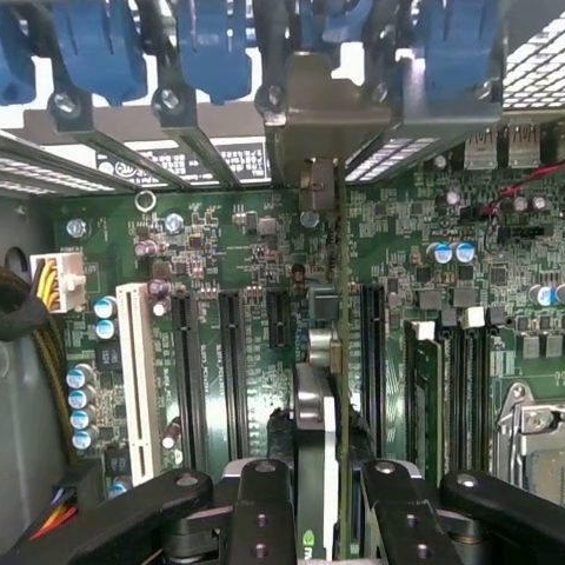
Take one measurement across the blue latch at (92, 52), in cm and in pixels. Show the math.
True span ≈ 1.3 cm
Opposite edges: (64, 59), (138, 41)
Apparent span = √((138 − 64)² + (59 − 41)²) = 76 px
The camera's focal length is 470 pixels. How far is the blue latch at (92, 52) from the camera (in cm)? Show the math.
Depth = focal length × true span ÷ apparent span = 470 × 1.3 ÷ 76 = 8.0 cm
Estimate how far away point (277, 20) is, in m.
0.08
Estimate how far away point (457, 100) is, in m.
0.09
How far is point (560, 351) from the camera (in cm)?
20.4
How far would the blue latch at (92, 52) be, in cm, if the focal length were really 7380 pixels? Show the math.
Depth = focal length × true span ÷ apparent span = 7380 × 1.3 ÷ 76 = 126.2 cm
